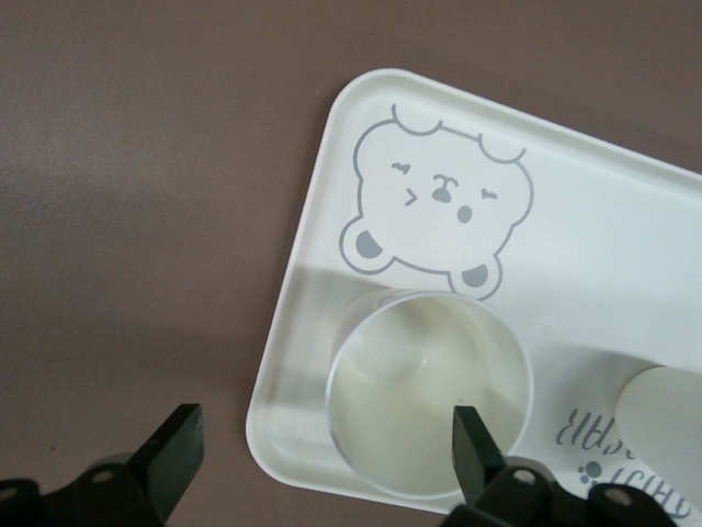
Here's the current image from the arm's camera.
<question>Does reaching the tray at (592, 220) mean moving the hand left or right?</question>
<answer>That's right.</answer>
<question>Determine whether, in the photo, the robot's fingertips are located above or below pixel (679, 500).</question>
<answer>The robot's fingertips appear above pixel (679, 500) in the photo.</answer>
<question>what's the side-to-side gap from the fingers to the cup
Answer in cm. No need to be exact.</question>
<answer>That's 5 cm right.</answer>
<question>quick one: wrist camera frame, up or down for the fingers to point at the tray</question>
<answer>It has to go up to point at the tray.</answer>
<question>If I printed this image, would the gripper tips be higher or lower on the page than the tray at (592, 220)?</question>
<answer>In the image, the gripper tips appear lower than the tray at (592, 220).</answer>
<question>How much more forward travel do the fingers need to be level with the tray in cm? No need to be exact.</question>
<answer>It's 8 cm.</answer>
